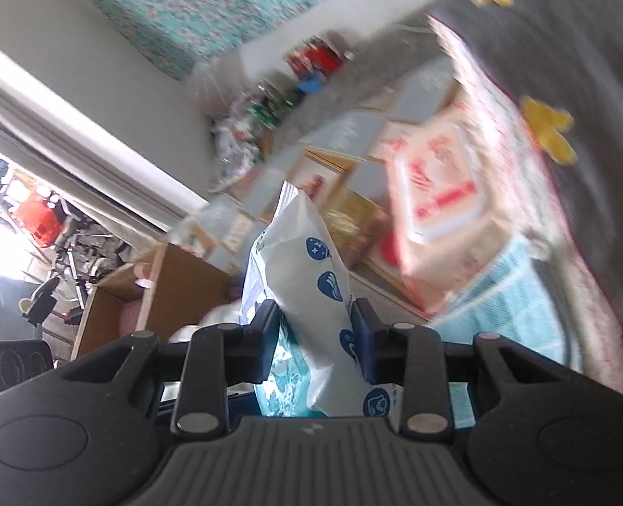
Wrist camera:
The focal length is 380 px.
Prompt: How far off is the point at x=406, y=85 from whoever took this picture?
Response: Its depth is about 50.0 cm.

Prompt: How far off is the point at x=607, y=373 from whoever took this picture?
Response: Its depth is about 16.3 cm.

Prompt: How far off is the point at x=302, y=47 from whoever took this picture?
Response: Its depth is about 168.5 cm.

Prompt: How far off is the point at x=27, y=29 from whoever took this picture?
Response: Its depth is about 116.3 cm.

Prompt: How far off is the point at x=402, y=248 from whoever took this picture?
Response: Its depth is about 32.8 cm.

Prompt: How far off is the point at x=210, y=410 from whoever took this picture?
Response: Its depth is about 6.3 cm.

